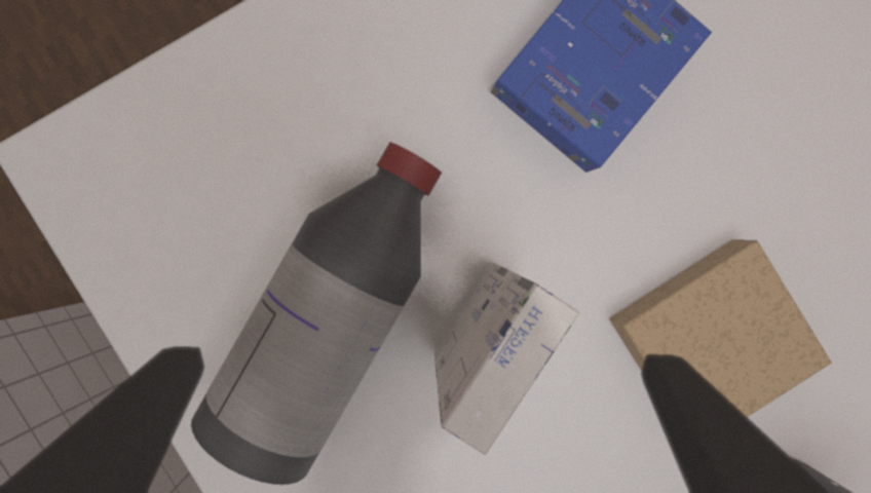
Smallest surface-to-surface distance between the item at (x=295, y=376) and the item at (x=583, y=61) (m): 0.05m
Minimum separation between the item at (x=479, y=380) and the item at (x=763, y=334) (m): 0.05m
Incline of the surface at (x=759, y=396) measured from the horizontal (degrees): 0 deg
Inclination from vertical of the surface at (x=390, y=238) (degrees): 53 deg
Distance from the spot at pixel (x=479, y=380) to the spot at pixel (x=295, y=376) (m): 0.09m
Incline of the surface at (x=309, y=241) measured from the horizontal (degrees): 43 deg
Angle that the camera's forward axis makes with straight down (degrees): 2 deg
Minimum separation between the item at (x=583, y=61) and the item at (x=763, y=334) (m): 0.08m
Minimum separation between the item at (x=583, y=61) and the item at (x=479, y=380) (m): 0.07m
